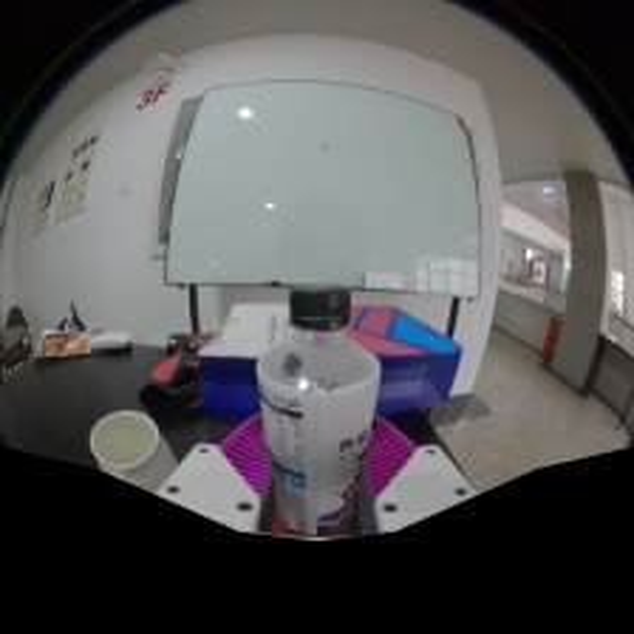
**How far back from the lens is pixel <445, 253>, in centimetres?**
82.7 cm.

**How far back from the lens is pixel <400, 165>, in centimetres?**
76.1 cm.

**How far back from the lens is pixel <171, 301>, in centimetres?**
122.4 cm.

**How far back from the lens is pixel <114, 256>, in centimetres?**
110.6 cm.

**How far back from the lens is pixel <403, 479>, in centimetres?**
7.7 cm.

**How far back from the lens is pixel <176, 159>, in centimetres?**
97.7 cm.

